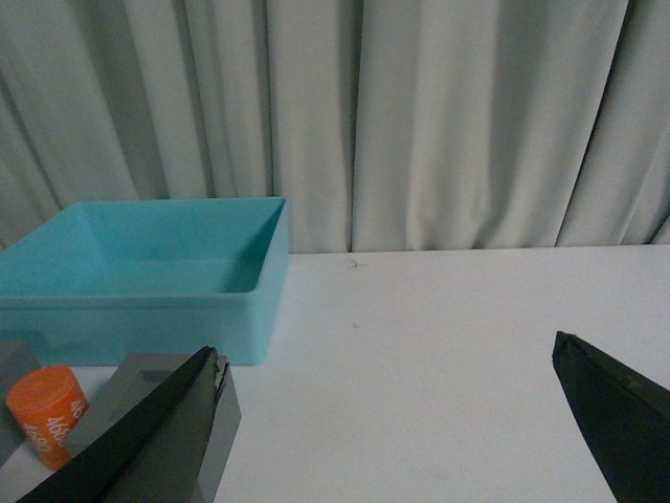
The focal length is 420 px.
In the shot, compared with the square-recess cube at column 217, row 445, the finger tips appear higher.
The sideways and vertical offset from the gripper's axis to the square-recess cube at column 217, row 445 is 106 mm to the left and 236 mm down.
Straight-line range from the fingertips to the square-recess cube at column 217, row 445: 295 mm.
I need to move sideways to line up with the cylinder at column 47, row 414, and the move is 230 mm to the left.
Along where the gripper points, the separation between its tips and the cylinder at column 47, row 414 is 137 mm.
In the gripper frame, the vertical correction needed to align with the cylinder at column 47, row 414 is 194 mm down.
